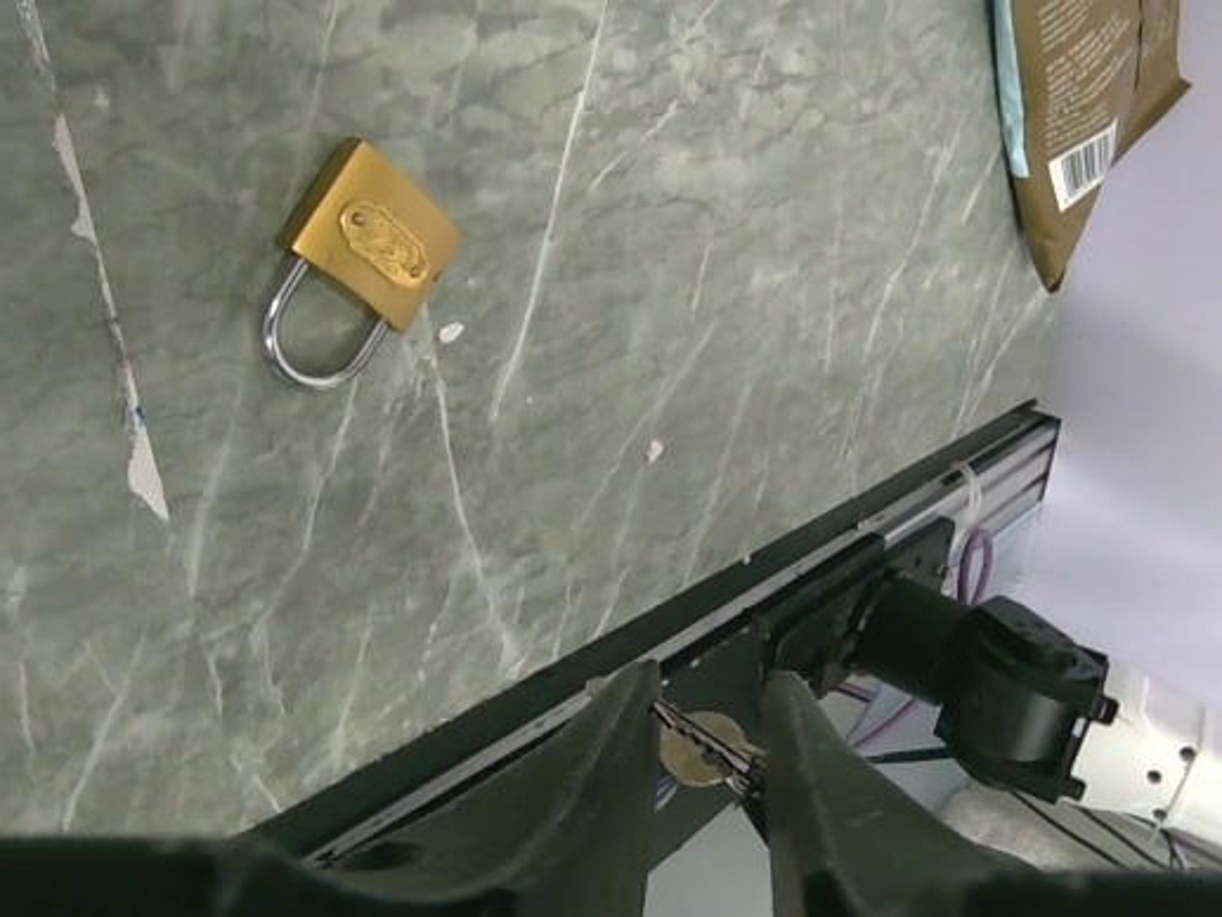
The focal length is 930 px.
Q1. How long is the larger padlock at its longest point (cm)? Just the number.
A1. 5.6

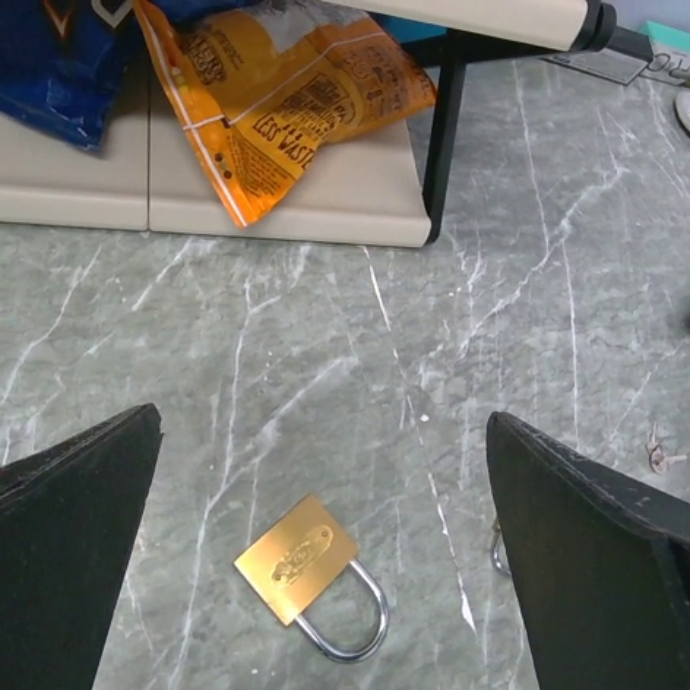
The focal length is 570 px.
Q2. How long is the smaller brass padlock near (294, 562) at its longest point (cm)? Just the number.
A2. 10.3

